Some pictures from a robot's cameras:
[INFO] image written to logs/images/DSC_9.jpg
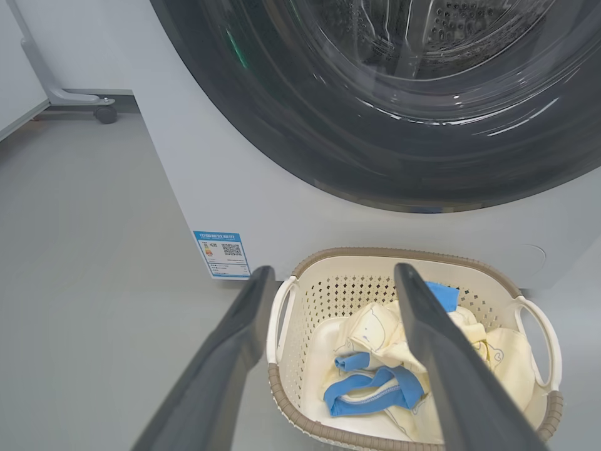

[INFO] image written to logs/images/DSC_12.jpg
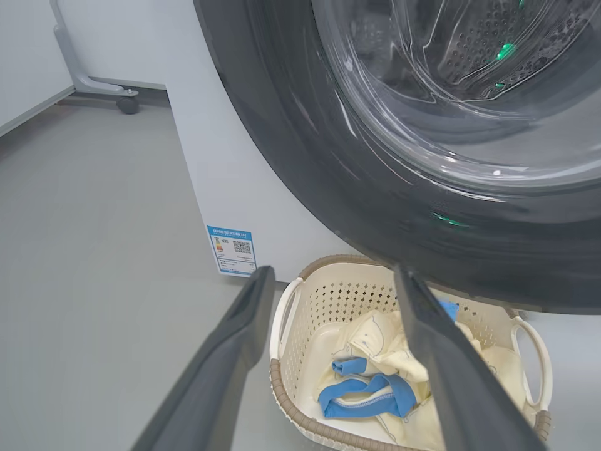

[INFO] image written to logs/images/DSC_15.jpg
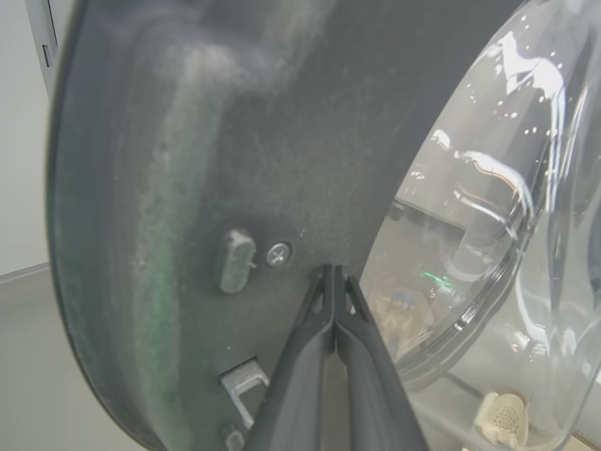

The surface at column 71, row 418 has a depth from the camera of fifty centimetres.
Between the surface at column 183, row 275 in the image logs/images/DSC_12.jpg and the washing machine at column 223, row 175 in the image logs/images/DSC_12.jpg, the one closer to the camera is the washing machine at column 223, row 175 in the image logs/images/DSC_12.jpg.
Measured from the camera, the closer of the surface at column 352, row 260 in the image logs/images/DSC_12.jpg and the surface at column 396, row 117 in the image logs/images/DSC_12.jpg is the surface at column 396, row 117 in the image logs/images/DSC_12.jpg.
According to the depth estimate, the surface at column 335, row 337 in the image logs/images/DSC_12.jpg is forty-four centimetres from the camera.
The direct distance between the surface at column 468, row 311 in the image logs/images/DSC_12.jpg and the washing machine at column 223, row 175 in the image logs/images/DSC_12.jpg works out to thirty-four centimetres.
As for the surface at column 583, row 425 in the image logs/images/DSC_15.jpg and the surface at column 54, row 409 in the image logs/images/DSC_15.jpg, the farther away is the surface at column 54, row 409 in the image logs/images/DSC_15.jpg.
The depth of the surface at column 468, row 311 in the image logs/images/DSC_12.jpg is thirty-eight centimetres.
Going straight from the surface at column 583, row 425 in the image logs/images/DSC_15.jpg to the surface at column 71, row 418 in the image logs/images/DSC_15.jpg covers seventy-five centimetres.
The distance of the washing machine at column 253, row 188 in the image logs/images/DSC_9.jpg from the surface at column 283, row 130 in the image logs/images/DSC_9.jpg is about ten centimetres.
